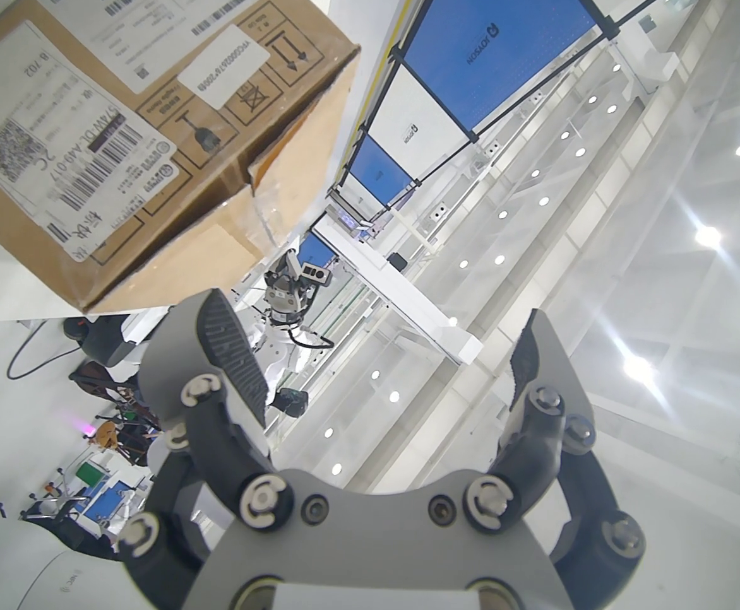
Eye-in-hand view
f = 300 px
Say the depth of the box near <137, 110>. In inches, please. 6.0 inches
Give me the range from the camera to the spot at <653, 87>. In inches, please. 186.2 inches
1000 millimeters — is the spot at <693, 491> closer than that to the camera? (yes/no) No
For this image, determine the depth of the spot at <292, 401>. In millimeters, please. 2105 millimeters
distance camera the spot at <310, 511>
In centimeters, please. 6.4 centimeters
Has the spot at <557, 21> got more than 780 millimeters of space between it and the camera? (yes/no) Yes
